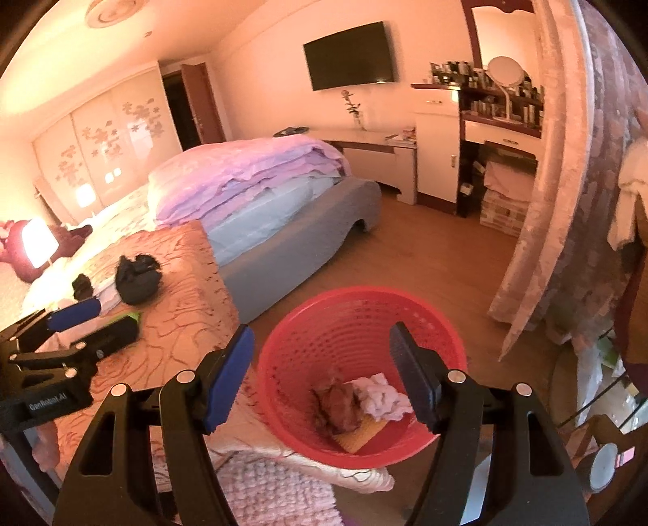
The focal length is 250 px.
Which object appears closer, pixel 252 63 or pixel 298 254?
pixel 298 254

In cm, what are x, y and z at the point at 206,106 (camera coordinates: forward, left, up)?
(323.0, 194.4, 269.2)

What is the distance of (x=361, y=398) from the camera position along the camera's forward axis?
0.31 m

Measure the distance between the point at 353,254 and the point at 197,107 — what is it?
3682 mm

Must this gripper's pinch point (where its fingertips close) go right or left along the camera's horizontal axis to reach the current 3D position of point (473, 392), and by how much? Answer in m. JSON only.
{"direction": "right", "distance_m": 0.048}

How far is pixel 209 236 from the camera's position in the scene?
0.85 metres

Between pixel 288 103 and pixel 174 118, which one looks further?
pixel 174 118

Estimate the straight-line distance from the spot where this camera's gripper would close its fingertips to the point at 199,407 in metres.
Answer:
0.08

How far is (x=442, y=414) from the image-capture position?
2.37 inches

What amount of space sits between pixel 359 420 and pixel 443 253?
103.4 cm

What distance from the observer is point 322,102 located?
2089mm

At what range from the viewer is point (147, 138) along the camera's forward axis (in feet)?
8.59

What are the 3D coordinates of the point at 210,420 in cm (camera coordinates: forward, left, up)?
(6.1, 3.4, -4.8)

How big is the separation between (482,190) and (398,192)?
623mm

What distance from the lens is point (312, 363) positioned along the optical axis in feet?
1.03

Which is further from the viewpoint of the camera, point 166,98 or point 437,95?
point 166,98

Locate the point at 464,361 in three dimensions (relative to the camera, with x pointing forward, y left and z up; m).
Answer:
(0.195, -0.134, -0.089)

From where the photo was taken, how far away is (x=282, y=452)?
0.16m

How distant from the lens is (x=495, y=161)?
1096 millimetres

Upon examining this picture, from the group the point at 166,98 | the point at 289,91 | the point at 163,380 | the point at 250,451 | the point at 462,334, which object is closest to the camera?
the point at 250,451

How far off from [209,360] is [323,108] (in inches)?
102.11

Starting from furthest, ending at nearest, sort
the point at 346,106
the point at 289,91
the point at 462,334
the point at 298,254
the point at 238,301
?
the point at 289,91 → the point at 346,106 → the point at 298,254 → the point at 238,301 → the point at 462,334

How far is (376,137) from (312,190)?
0.91m

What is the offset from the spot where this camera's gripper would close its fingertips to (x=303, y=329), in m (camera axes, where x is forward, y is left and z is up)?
(0.162, 0.023, -0.039)

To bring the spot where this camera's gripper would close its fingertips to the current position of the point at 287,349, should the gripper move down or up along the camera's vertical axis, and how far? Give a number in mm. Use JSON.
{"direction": "down", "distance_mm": 60}

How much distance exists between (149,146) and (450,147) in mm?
3760

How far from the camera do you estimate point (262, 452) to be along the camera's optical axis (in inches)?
5.81
